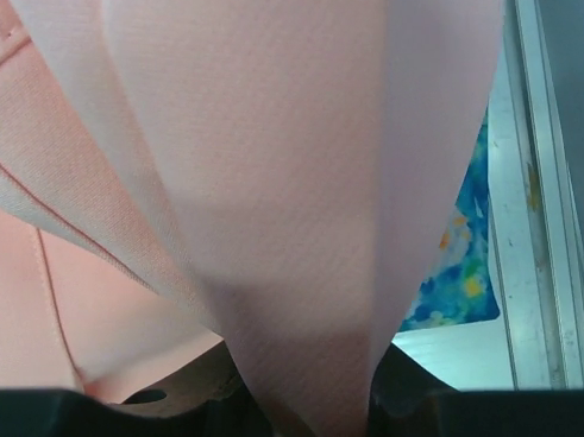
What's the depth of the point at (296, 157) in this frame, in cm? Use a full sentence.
The depth of the point at (296, 157) is 7.1 centimeters.
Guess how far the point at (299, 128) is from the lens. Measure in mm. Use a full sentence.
From the viewpoint of this photo, the point at (299, 128) is 70 millimeters away.
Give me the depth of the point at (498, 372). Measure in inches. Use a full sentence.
From the viewpoint of this photo, the point at (498, 372) is 9.9 inches away.
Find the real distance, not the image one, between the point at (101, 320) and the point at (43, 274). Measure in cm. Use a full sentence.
The distance of the point at (101, 320) from the point at (43, 274) is about 3.2 centimeters.
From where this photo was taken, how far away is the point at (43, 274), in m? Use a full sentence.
The camera sees the point at (43, 274) at a depth of 0.212 meters.
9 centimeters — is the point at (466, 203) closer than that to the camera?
no
